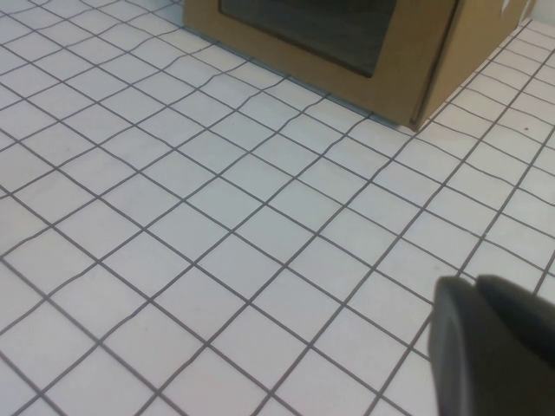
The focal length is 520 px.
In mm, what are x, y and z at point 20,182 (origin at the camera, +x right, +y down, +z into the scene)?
(-187, -24, 396)

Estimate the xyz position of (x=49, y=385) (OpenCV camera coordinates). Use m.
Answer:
(-0.120, 0.094, 0.288)

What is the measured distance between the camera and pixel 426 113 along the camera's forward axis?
465 mm

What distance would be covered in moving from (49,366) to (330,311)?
0.168 meters

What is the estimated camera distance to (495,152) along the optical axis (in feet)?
1.539

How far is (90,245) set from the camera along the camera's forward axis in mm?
358

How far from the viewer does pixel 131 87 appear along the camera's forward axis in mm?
496

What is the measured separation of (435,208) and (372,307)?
0.377ft

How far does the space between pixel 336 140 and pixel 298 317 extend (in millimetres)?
189

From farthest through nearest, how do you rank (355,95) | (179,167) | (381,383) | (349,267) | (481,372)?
(355,95) > (179,167) > (349,267) > (381,383) > (481,372)

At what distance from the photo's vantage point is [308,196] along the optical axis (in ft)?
1.344

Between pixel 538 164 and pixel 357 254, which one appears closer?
pixel 357 254

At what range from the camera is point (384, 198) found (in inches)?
16.33

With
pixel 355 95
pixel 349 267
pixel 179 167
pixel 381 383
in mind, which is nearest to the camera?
pixel 381 383

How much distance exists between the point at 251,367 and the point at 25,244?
0.575 ft

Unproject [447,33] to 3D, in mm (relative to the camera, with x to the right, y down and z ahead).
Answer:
(137, -141, 410)

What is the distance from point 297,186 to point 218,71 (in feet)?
0.591

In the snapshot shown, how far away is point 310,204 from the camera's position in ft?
1.322

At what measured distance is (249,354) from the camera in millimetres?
310

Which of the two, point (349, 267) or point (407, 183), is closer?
point (349, 267)

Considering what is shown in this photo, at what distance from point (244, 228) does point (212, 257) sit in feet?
0.119

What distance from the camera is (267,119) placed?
0.477m

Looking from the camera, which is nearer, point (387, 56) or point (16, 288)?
point (16, 288)
